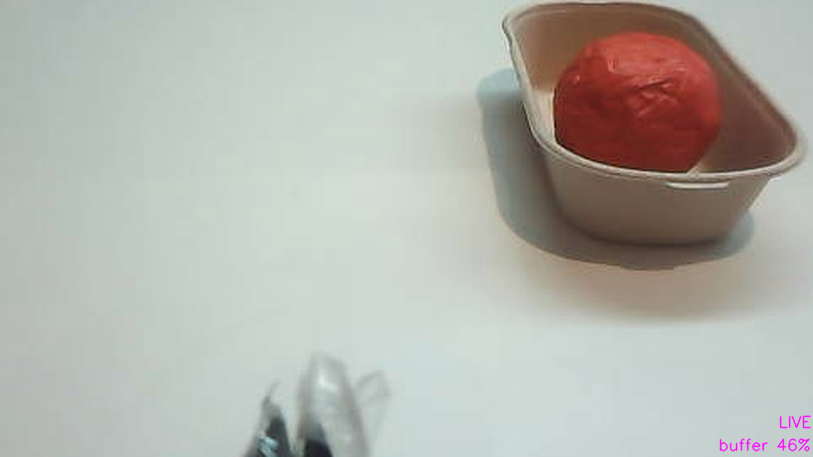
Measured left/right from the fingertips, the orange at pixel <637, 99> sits 5.0 inches to the right.
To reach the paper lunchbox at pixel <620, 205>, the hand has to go right.
